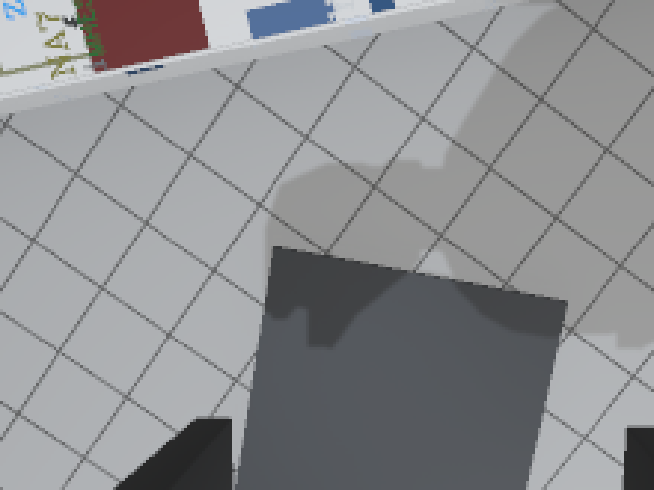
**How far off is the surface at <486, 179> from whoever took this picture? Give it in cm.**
17.9

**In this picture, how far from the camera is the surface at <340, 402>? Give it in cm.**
18.8

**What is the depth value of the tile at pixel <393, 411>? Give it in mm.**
186

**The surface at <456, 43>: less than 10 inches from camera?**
yes

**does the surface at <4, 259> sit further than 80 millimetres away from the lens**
yes

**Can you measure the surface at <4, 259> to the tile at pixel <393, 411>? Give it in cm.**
12.0

